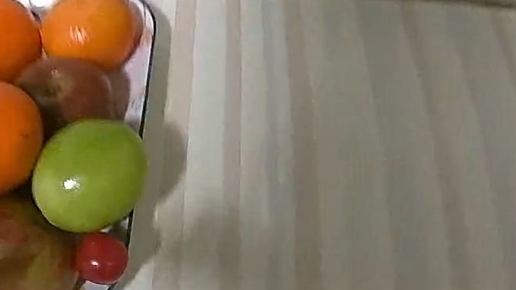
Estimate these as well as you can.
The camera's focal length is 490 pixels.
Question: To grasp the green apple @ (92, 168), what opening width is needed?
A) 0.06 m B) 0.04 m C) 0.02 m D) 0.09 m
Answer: A

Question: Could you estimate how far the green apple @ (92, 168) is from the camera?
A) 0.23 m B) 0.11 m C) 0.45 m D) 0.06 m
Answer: A

